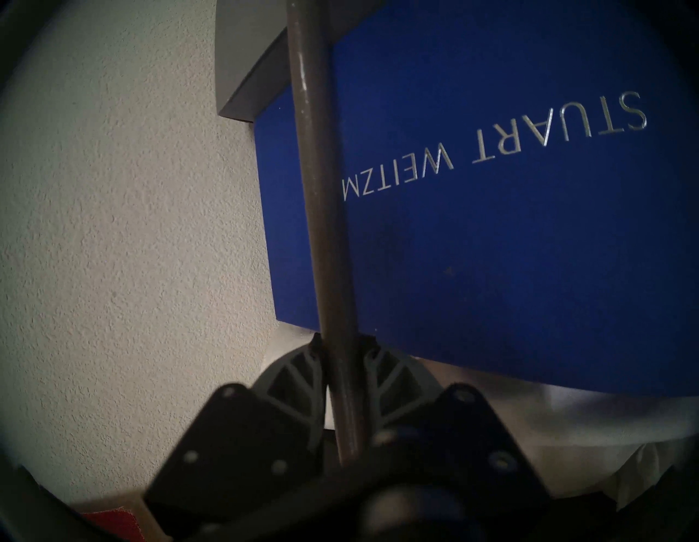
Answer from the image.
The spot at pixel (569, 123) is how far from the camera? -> 6.7 cm.
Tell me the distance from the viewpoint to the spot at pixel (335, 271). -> Around 11.2 cm.
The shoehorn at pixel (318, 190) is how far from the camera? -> 10.9 cm, roughly.
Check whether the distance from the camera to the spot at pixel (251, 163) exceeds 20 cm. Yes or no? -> Yes
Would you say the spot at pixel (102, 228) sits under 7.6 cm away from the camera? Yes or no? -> No
